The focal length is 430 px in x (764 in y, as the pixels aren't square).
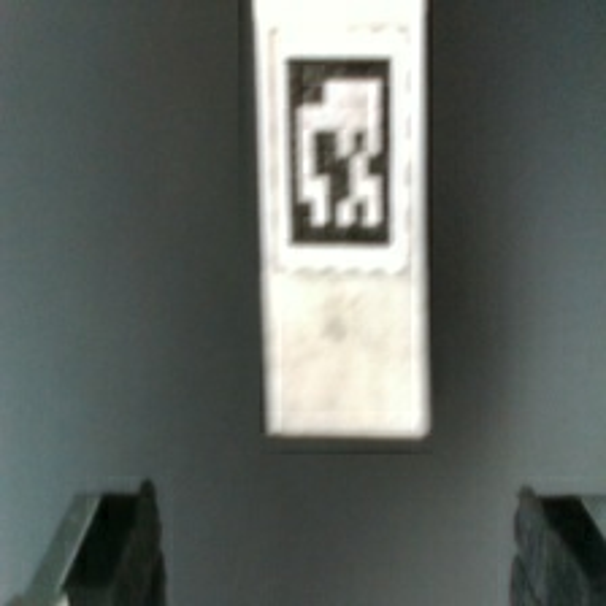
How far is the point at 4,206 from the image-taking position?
0.372 ft

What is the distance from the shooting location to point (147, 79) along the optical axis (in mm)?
110

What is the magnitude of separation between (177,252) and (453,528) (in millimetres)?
85

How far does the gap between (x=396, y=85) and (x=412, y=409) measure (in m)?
0.035

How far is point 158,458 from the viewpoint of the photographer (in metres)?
0.117

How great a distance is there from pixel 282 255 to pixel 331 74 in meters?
0.021

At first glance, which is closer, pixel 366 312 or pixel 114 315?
pixel 366 312

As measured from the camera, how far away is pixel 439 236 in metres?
0.112

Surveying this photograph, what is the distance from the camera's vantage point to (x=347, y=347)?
8.3 centimetres

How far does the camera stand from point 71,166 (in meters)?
0.112

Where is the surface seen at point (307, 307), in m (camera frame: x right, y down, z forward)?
(0.000, 0.001, 0.083)

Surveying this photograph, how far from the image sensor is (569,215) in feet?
0.364

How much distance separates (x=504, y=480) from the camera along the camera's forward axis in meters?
0.115

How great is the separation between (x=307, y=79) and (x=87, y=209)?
67mm

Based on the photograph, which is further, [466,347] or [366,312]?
[466,347]

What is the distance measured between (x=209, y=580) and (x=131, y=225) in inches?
2.29

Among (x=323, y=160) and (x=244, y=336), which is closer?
(x=323, y=160)

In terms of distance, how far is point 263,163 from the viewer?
0.272 ft

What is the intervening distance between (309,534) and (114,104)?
82 millimetres

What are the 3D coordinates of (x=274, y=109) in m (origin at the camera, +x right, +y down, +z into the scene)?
(-0.006, -0.020, 0.082)

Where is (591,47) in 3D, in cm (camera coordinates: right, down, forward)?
(7.2, -3.6, 10.8)
